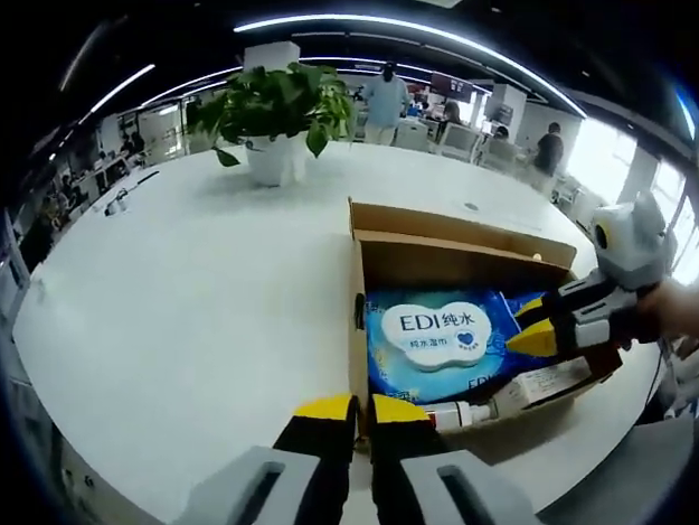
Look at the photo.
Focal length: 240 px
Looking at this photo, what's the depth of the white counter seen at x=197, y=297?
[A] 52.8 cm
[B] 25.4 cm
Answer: [B] 25.4 cm
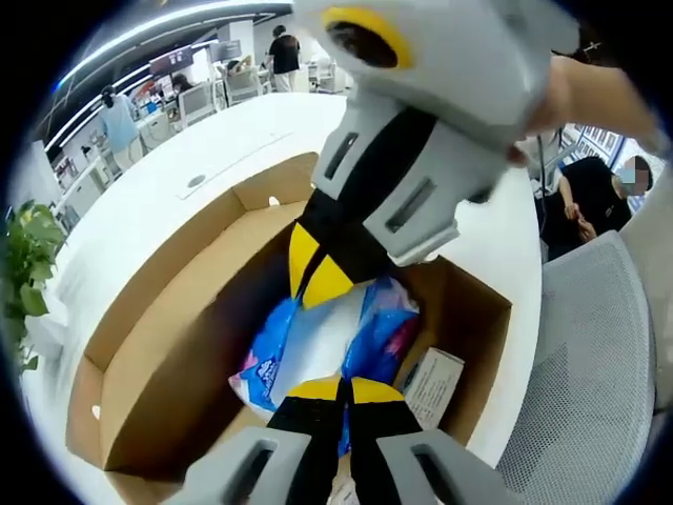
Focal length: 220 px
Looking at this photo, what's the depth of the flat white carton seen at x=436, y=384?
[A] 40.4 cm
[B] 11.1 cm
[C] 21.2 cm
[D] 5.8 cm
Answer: [B] 11.1 cm
